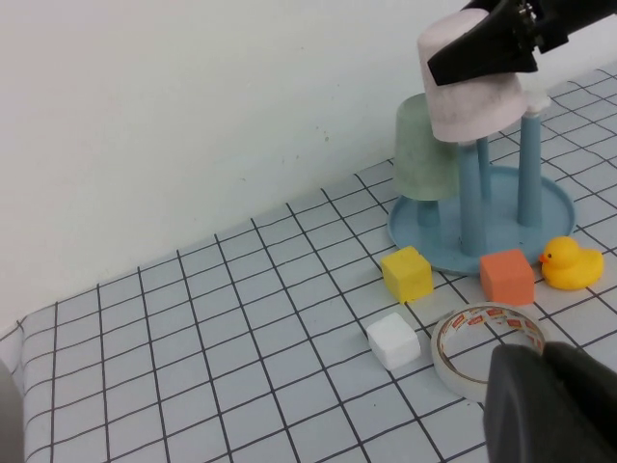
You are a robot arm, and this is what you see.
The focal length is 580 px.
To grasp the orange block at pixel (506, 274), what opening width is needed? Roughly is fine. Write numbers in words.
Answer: four centimetres
